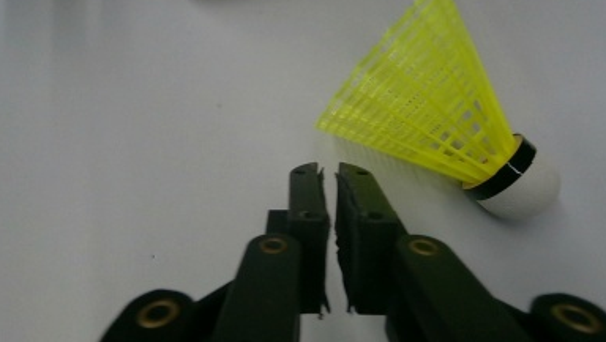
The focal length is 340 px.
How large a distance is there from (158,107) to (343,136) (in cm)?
9.0

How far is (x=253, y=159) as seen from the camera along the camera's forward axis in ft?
0.489

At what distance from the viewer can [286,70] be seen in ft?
0.539

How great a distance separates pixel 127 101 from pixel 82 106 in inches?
0.93

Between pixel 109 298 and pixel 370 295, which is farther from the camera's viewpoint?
pixel 109 298

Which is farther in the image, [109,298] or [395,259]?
[109,298]

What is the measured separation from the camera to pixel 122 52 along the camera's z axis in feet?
0.581

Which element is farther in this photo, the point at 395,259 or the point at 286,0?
the point at 286,0

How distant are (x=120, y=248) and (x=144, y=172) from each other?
34 mm

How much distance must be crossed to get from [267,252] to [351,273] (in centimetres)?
2.2

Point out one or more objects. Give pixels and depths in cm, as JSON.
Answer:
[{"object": "shuttlecock", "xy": [433, 111], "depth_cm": 11.2}]

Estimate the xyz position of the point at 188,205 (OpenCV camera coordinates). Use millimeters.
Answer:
(-49, 15, 144)

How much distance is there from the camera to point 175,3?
186mm

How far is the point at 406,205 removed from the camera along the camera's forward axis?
0.448 ft

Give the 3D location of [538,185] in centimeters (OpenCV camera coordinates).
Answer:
(7.8, 0.5, 11.5)

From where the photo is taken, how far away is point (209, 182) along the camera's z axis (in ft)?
0.482

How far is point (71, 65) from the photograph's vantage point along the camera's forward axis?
177 millimetres

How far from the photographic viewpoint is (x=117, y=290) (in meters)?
0.134
